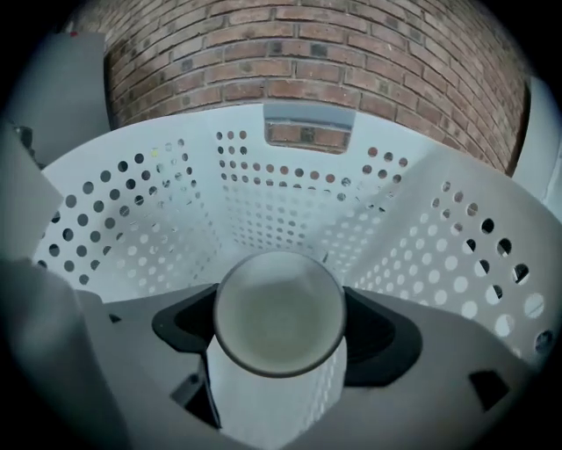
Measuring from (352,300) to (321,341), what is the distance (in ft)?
0.107

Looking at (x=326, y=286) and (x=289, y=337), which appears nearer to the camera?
(x=289, y=337)

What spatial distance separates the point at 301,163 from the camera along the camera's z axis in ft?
0.387

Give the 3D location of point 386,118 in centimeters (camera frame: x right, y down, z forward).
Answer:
(9.4, -9.4, 8.0)

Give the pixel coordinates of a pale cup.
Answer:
(278,313)

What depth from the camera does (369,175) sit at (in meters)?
0.103

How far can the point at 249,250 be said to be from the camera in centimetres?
22.5

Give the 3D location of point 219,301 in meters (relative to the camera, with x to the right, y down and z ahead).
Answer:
(-0.042, 0.054, 0.080)

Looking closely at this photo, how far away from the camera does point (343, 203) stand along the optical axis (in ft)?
0.418

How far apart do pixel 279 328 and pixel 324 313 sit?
0.099ft

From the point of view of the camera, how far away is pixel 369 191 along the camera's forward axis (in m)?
0.111

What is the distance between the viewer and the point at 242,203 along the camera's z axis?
167mm

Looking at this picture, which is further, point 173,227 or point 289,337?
point 173,227

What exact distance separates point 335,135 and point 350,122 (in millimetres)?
297

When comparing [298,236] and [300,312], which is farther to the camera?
[298,236]

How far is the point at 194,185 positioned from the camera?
140mm

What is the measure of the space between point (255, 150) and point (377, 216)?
14.2 centimetres

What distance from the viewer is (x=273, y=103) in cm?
9.3
